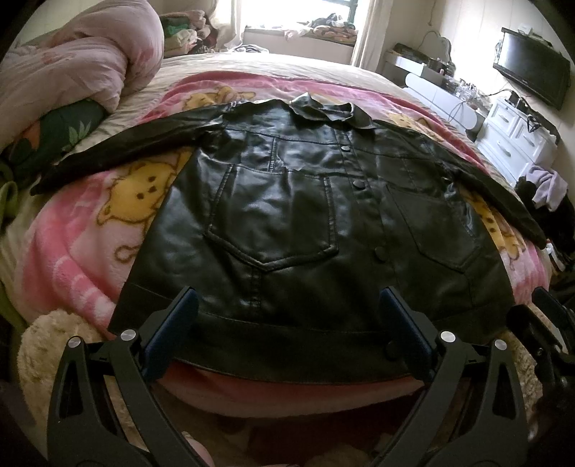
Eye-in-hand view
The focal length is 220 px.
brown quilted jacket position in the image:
not found
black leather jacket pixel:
(287, 223)
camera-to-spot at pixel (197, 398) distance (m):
0.129
